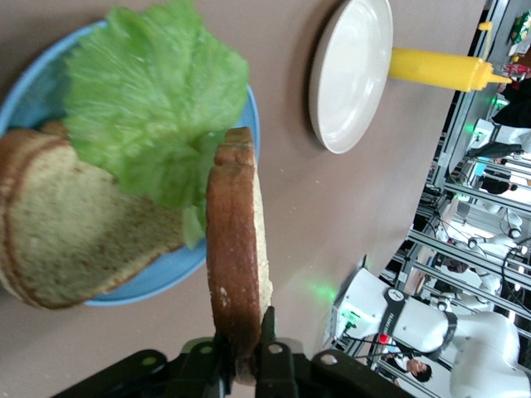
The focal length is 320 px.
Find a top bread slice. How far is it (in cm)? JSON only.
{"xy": [241, 286], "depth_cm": 12.0}
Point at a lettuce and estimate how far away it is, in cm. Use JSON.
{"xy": [158, 93], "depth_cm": 19.2}
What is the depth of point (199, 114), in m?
0.22
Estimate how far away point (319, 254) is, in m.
0.62
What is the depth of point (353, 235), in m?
0.77
